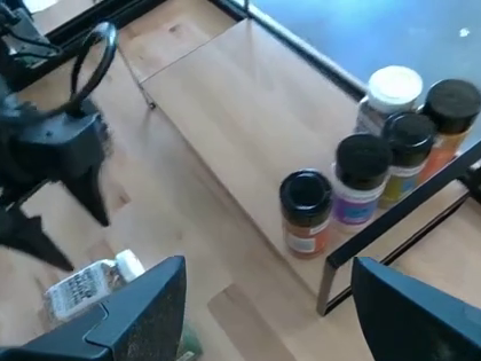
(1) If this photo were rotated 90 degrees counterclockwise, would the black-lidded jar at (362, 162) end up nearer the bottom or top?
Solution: top
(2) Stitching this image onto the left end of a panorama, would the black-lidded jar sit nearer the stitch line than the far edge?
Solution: yes
